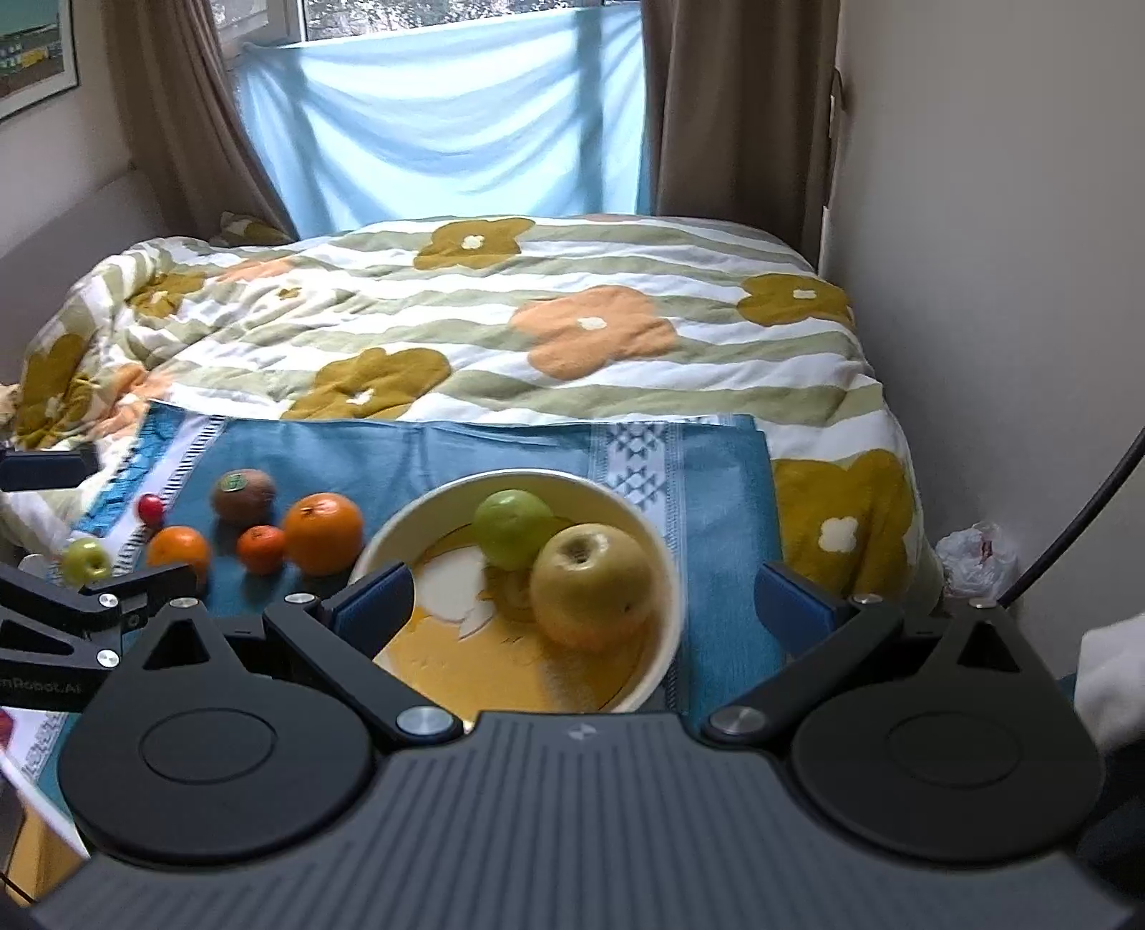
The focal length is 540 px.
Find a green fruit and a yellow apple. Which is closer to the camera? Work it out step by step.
Green fruit: pixel (514, 528), depth ≈ 32.5 cm
Yellow apple: pixel (593, 586), depth ≈ 27.6 cm
Compare the depths: 27.6 < 32.5
Closer: yellow apple
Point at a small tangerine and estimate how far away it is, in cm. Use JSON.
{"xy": [262, 549], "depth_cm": 33.9}
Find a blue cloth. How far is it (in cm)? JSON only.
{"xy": [723, 487], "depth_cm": 39.4}
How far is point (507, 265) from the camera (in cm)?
111.8
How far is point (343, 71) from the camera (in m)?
1.25
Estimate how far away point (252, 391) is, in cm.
87.2
